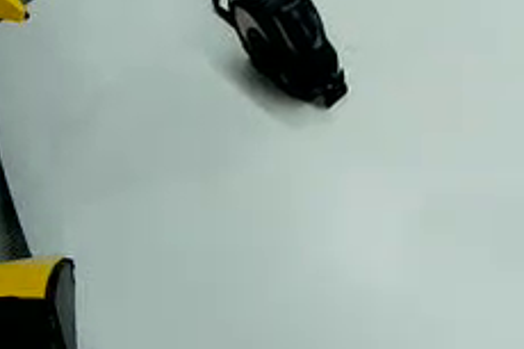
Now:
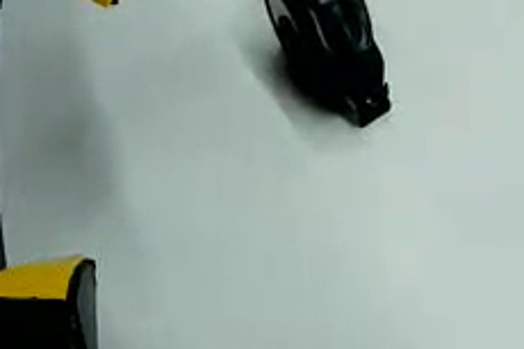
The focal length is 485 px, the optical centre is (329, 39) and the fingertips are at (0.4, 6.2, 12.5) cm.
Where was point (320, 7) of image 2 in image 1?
[282, 15]
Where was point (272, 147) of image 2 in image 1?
[255, 137]
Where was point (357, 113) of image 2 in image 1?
[321, 97]
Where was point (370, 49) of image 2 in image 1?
[324, 44]
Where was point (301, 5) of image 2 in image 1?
[267, 16]
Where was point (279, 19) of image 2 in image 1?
[247, 32]
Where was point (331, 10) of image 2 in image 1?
[291, 15]
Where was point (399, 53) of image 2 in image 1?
[348, 49]
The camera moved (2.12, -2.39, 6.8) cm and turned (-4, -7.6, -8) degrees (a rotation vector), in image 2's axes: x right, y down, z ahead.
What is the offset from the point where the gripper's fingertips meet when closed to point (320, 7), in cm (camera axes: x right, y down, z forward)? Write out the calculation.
Same point in image 1: (282, 15)
Lens distortion: small
Corrected for the turn = (282, 15) rotated by (4, 7.6, 8) degrees = (352, -21)
Parallax in x = 352 - 320 = 32 px
Pixels from centre = 352 - 329 = 23 px
Depth = (focal length * move right - pixels from centre * move ahead) / parallax = (485 * 2.12 - 23 * 6.8) / 32 = (1028.2 - 156.4) / 32 = 871.8 / 32 = 27.2 cm
Right of the camera = (x - centre x) * depth / focal length = (320 - 329) * 27.2 / 485 = -0.5 cm
Down from the camera = (y - centre y) * depth / focal length = (7 - 39) * 27.2 / 485 = -1.8 cm
From the fingertips = (right, down, depth) - fingertips = (-0.5, -1.8, 27.2) - (0.4, 6.2, 12.5) = (-0.9, -8.0, 14.7) cm
Between the fingers? no
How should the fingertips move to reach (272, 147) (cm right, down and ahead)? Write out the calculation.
Same point in image 1: (255, 137)
Lens distortion: small
Corrected for the turn = (255, 137) rotated by (4, 7.6, 8) degrees = (310, 95)
Parallax in y = 95 - 147 = -52 px
Pixels from centre = 95 - 39 = 56 px
Depth = (focal length * move down - pixels from centre * move ahead) / parallax = (485 * (-2.39) - 56 * 6.8) / (-52) = (-1159.15 - 380.8) / (-52) = -1539.95 / (-52) = 29.6 cm
Right of the camera: about -3.6 cm
Down from the camera: about 6.7 cm
From the fingertips = (right, down, depth) - fingertips = (-3.6, 6.7, 29.6) - (0.4, 6.2, 12.5) = (-4.0, 0.5, 17.1) cm
Between the fingers? no
